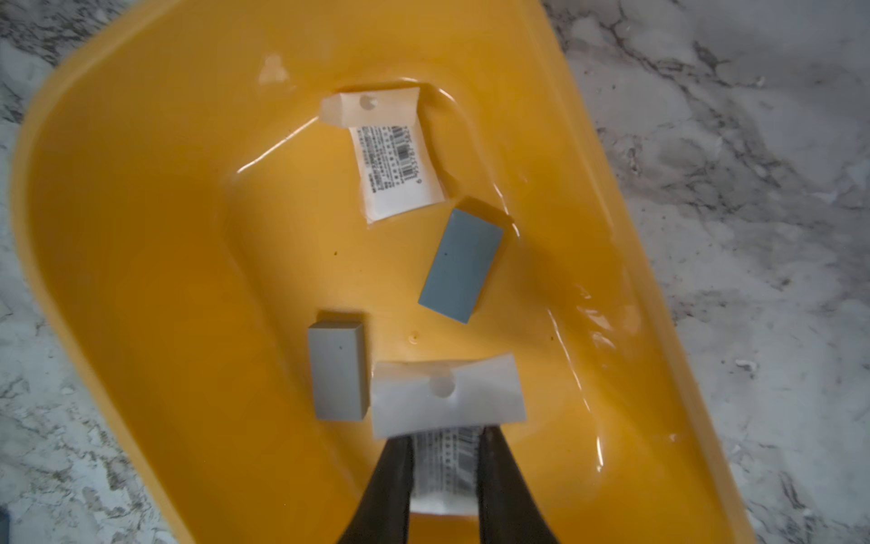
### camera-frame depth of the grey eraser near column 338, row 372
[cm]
15.0

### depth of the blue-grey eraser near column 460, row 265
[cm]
13.8

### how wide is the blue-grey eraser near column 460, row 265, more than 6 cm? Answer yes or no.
no

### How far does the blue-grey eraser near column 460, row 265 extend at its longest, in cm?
4.4

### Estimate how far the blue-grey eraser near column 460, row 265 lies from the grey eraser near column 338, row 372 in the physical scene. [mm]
78

